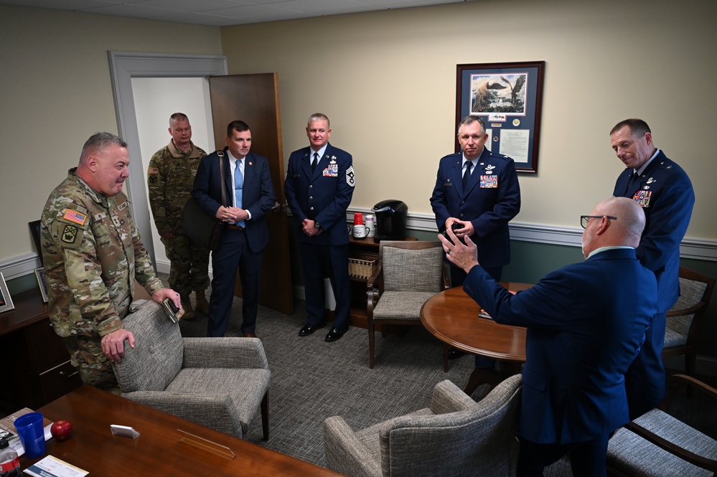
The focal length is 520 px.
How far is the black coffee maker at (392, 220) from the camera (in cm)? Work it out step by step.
Edge pixels: (390, 199), (390, 240)
Actual size ≈ 32.7 cm
Size in pixels = 240 - 199 = 41 px
Distance = focal length · actual size / size in pixels = 520 · 32.7 / 41 = 414.7 cm
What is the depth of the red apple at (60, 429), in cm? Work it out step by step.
Edge pixels: (50, 430), (72, 430)
Actual size ≈ 7.5 cm
Size in pixels = 72 - 50 = 22 px
Distance = focal length · actual size / size in pixels = 520 · 7.5 / 22 = 177.3 cm
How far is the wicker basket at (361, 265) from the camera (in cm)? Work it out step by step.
Edge pixels: (348, 264), (377, 264)
Actual size ≈ 23.9 cm
Size in pixels = 377 - 348 = 29 px
Distance = focal length · actual size / size in pixels = 520 · 23.9 / 29 = 428.6 cm
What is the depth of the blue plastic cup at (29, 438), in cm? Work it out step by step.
Edge pixels: (26, 413), (38, 457)
Actual size ≈ 15.3 cm
Size in pixels = √((38 - 26)² + (457 - 413)²) = 46 px
Distance = focal length · actual size / size in pixels = 520 · 15.3 / 46 = 173.0 cm
